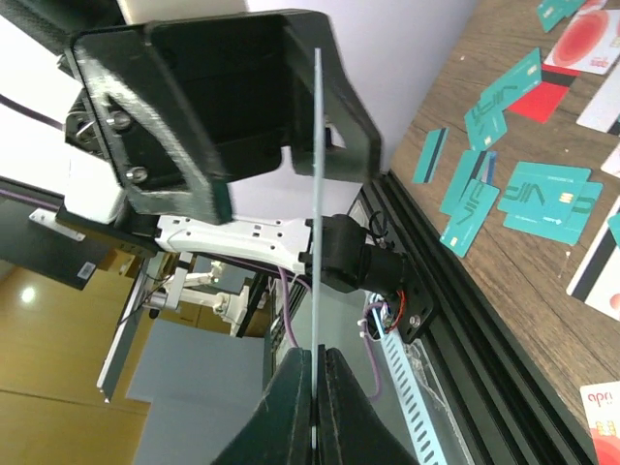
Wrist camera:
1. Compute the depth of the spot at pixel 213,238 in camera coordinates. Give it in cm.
48.3 centimeters
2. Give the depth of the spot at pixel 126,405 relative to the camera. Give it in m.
3.218 meters
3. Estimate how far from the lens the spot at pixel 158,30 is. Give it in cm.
13.4 centimeters
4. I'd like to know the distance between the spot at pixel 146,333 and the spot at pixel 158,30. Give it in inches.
165.1 inches
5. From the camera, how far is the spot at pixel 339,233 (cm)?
47.3 centimeters
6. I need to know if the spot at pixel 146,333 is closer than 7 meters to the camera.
yes
